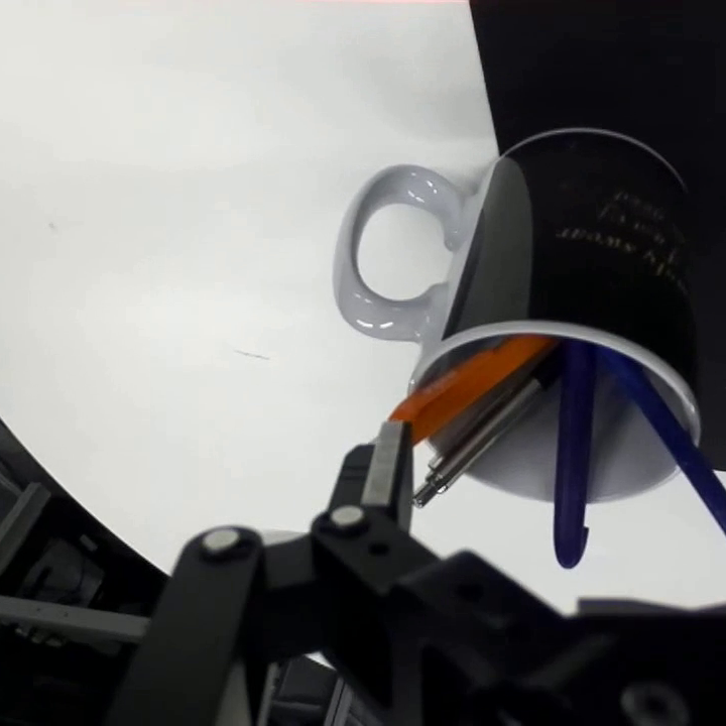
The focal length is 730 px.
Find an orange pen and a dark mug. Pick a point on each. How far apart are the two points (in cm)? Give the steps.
Orange pen: pixel (439, 401), depth ≈ 21.7 cm
Dark mug: pixel (565, 235), depth ≈ 21.8 cm
Offset in the image plane ≈ 6.2 cm
Depth offset = 21.8 - 21.7 = 0.1 cm
Total distance = sqrt(offset in the image plane^2 + depth offset^2) = sqrt(6.2^2 + 0.1^2) = 6.2 cm
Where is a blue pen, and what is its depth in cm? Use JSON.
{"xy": [721, 507], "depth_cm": 20.0}
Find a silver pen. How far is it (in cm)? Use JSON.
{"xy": [475, 440], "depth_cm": 23.6}
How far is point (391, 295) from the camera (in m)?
0.344
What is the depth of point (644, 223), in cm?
23.3
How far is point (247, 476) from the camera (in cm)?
50.4
